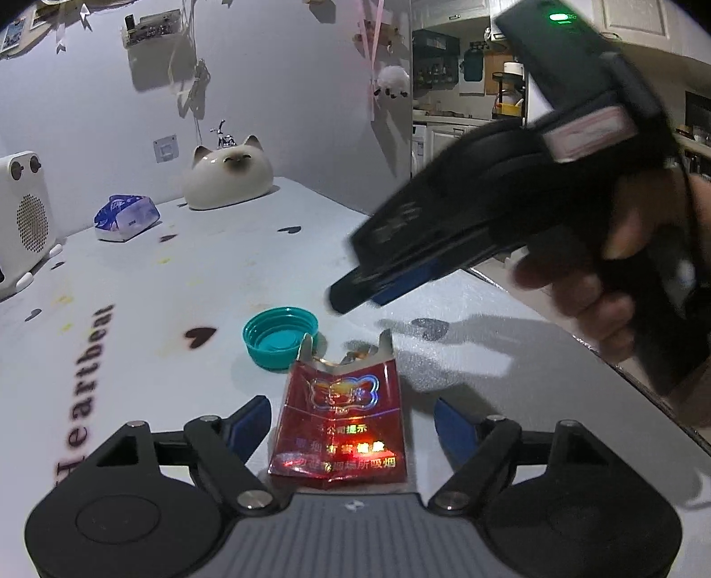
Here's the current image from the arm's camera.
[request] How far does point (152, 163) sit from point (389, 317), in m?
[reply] approximately 0.696 m
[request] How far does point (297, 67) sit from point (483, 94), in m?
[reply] approximately 2.204 m
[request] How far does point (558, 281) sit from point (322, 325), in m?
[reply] approximately 0.165 m
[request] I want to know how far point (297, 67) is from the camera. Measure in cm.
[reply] approximately 68.6 cm
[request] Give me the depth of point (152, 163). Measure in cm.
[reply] approximately 62.9 cm
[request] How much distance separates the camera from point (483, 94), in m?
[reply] approximately 2.241 m
